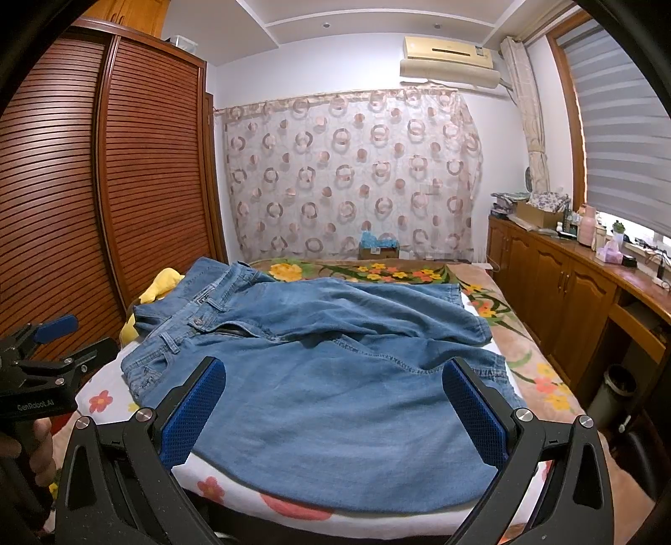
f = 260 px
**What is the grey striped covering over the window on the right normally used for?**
Blocking light and providing privacy

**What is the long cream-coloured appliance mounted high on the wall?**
An air conditioner

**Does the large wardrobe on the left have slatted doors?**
Yes, it does.

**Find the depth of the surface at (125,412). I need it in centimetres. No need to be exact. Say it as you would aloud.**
Twenty-seven centimetres.

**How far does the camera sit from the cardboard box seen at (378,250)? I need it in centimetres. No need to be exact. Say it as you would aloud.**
Two hundred twenty-one centimetres.

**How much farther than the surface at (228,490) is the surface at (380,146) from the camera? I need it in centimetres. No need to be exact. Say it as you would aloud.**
One hundred eighty-three centimetres.

